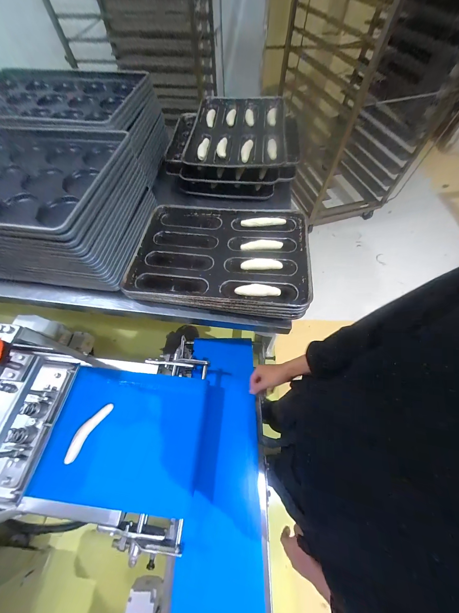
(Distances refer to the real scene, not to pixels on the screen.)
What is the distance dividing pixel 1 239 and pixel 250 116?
1.227 meters

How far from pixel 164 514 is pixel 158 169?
44.44 inches

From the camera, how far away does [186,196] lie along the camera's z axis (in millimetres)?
954

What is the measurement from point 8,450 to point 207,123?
1376mm

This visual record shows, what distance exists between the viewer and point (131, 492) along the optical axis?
0.520 meters

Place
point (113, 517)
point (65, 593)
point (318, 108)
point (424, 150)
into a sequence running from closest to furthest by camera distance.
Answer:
point (113, 517), point (65, 593), point (424, 150), point (318, 108)

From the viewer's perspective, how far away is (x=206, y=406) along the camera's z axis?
0.667 m

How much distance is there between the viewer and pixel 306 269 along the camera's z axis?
2.085 ft

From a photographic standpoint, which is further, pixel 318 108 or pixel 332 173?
pixel 318 108

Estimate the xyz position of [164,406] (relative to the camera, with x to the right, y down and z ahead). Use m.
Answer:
(-0.185, 0.285, 0.627)

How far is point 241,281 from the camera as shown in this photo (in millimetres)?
635

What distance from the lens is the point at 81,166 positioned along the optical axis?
601 mm

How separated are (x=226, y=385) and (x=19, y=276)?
2.355 feet

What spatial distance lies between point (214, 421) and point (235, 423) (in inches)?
2.61

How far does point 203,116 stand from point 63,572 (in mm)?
2224

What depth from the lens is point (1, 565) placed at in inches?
37.82

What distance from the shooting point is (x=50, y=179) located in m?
0.596

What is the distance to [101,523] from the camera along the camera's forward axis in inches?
19.86

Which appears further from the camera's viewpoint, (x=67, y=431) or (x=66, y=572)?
(x=66, y=572)

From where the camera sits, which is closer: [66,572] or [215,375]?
[215,375]

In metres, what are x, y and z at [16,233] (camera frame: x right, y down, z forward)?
(-0.473, -0.162, 0.487)

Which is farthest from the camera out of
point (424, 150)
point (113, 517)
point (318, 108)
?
point (318, 108)

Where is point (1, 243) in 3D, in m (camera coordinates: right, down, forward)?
(-0.558, -0.153, 0.536)
